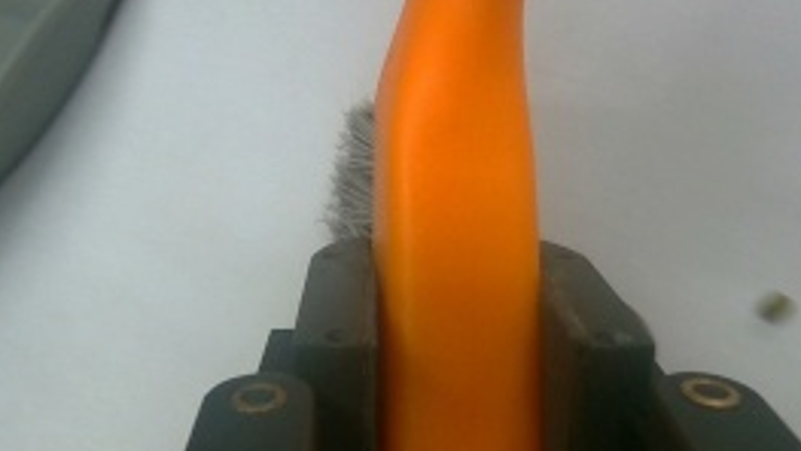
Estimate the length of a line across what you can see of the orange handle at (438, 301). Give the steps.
Real size ≈ 1.9 cm
Endpoints: (381, 300), (539, 303)
Size in the image = √((539 − 381)² + (303 − 300)²) = 158 px
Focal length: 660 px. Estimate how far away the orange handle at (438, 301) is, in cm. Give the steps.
Distance = focal length × real size / size in the image = 660 × 1.9 / 158 = 7.9 cm
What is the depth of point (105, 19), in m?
0.198
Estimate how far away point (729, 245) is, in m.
0.125
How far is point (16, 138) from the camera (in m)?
0.196
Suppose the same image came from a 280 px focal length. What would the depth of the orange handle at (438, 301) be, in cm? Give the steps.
Distance = focal length × real size / size in the image = 280 × 1.9 / 158 = 3.4 cm
